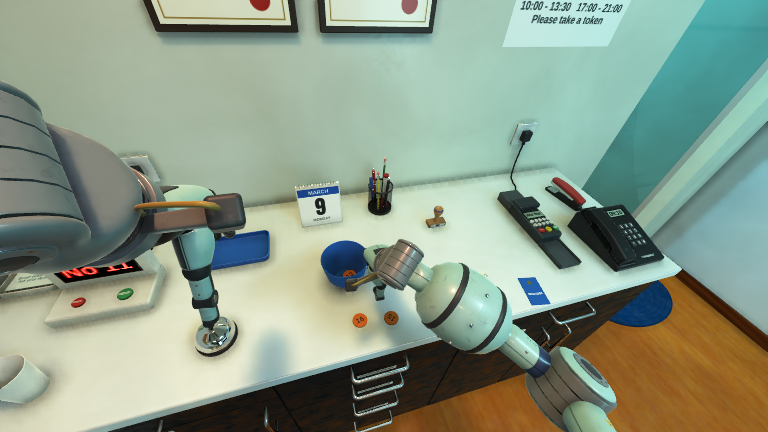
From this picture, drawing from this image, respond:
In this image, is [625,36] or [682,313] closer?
[625,36]

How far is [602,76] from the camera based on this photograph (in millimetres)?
1008

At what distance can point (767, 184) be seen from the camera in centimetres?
152.5

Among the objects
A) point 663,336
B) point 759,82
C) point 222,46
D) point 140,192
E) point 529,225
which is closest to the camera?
point 140,192

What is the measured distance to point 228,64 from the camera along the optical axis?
68.1cm

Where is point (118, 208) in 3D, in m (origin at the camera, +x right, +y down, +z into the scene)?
(-0.137, -0.004, 0.148)

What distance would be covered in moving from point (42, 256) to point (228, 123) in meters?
0.759

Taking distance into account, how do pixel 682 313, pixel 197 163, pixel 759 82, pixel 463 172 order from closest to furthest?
pixel 197 163 → pixel 463 172 → pixel 759 82 → pixel 682 313

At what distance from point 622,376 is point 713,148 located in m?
1.333

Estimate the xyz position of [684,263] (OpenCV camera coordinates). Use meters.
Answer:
(2.025, 0.320, 1.923)

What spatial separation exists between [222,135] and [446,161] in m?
0.736

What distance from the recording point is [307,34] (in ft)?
2.247

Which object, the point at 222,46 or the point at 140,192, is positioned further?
the point at 222,46

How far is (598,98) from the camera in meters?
1.071

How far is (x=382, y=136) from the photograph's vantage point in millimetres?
925

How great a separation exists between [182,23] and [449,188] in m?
0.893

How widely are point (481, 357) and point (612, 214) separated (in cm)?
64.1

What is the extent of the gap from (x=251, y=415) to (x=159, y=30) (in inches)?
36.30

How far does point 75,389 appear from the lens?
1.809 ft

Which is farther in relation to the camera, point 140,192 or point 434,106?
point 434,106

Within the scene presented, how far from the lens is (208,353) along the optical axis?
601mm

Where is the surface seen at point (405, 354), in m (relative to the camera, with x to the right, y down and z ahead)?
(0.055, 0.357, 0.735)

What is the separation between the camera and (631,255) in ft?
2.685
